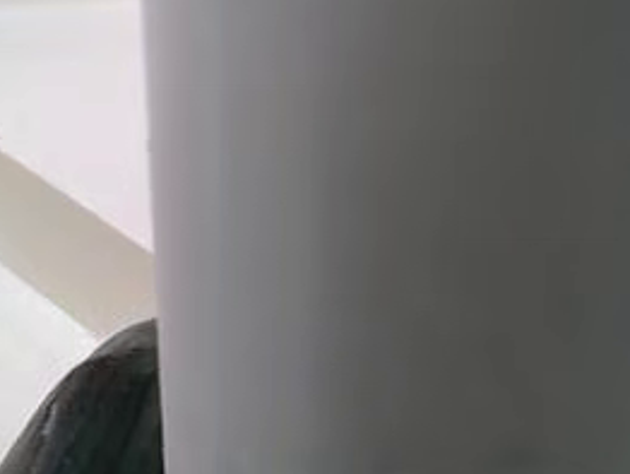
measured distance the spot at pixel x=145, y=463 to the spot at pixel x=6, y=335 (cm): 7.7
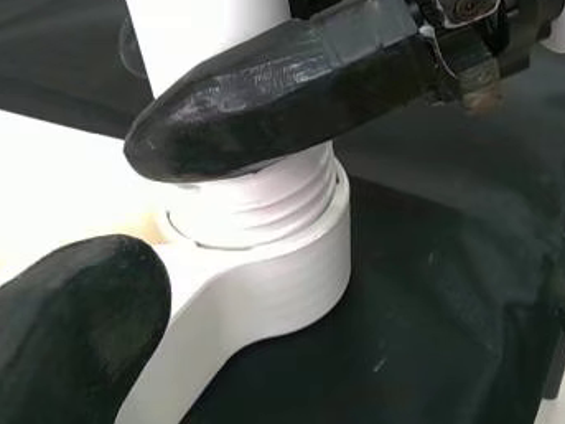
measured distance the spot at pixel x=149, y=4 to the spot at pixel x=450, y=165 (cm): 14.6
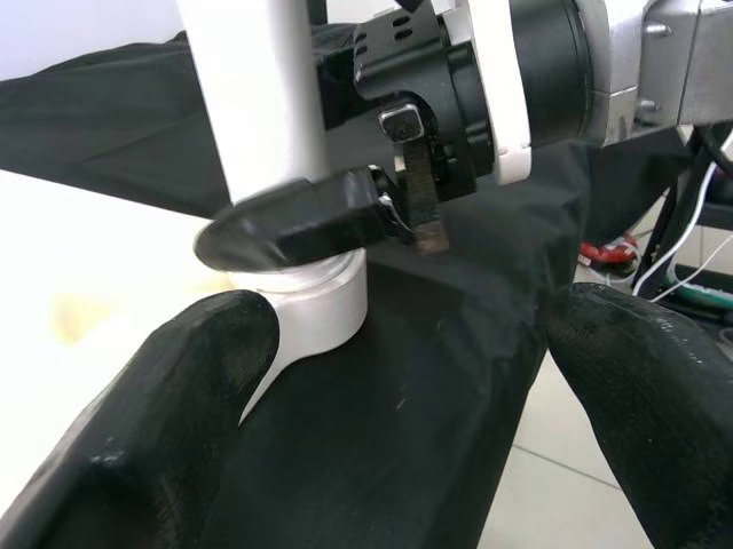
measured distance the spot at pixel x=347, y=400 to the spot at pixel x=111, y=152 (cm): 29.7
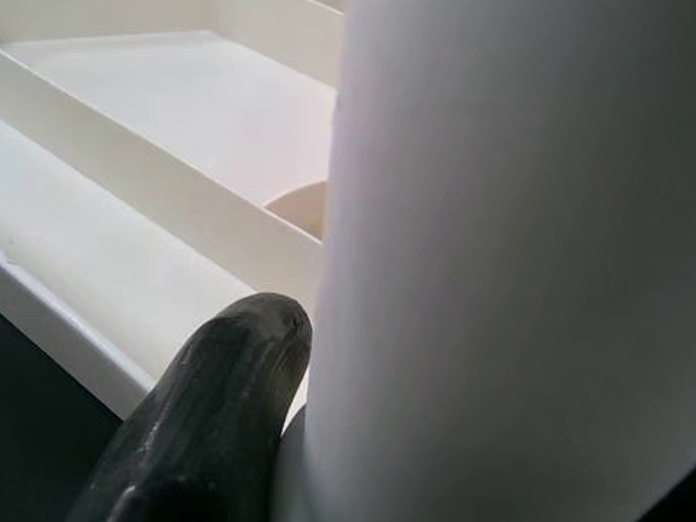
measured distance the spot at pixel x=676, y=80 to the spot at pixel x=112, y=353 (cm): 11.6
